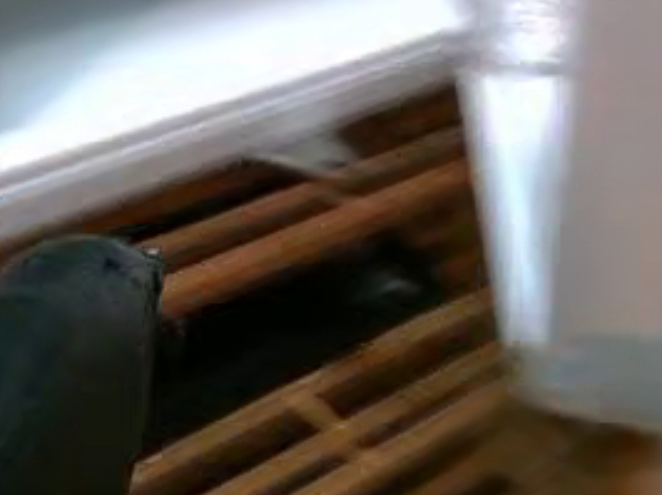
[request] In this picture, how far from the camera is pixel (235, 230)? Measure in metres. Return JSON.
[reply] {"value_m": 0.475}
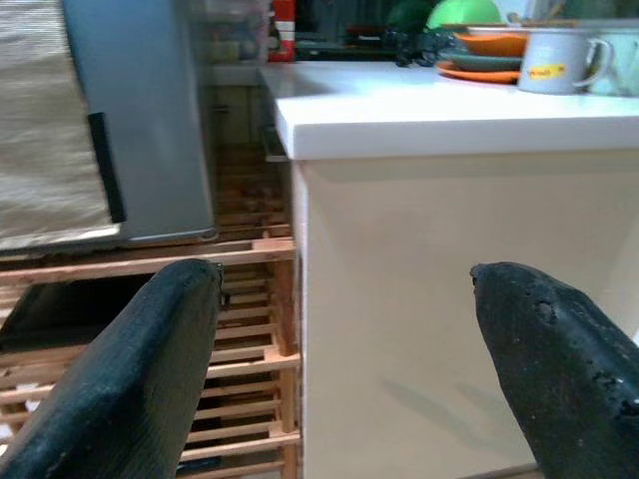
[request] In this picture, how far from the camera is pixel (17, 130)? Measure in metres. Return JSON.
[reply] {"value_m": 0.379}
